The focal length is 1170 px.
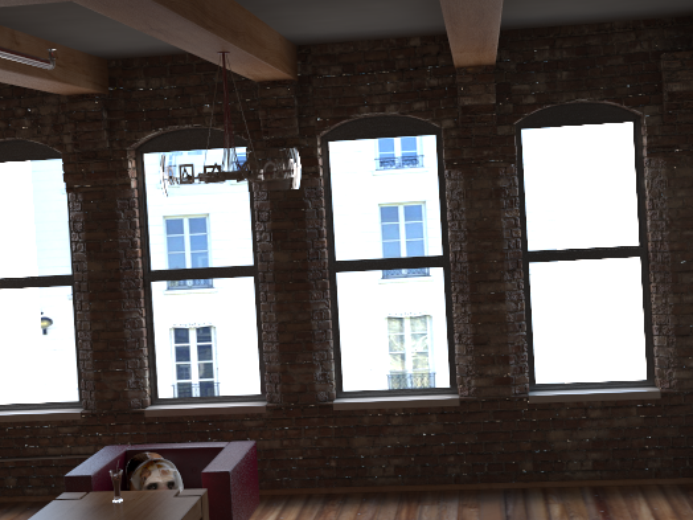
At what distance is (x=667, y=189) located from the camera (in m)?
8.53

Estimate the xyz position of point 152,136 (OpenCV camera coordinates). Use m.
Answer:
(-1.50, -0.95, 9.03)

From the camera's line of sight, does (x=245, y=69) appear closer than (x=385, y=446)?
Yes

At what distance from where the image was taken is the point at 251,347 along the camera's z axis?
9141 millimetres

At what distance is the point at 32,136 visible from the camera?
9.00m

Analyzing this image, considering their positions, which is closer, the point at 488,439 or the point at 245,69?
the point at 245,69

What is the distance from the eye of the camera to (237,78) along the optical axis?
8.79 meters

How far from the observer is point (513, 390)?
345 inches

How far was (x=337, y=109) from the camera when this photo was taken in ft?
28.6

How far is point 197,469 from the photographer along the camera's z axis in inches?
316

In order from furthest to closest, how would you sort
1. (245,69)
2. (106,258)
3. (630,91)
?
1. (106,258)
2. (630,91)
3. (245,69)

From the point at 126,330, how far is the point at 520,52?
367cm

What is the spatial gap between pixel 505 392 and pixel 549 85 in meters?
2.29

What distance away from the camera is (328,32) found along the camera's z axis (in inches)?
319

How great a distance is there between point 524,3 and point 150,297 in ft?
12.4

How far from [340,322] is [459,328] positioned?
3.03 ft

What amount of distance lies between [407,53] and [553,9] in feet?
4.39

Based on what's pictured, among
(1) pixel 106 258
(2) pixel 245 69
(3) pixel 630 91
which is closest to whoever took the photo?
(2) pixel 245 69

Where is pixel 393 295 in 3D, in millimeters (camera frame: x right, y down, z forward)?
(359, 271, 8989)

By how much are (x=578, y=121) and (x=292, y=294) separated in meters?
2.51

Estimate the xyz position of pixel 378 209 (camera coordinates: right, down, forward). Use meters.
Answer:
(0.25, -0.39, 8.98)

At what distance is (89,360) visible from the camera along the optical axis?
30.0 feet
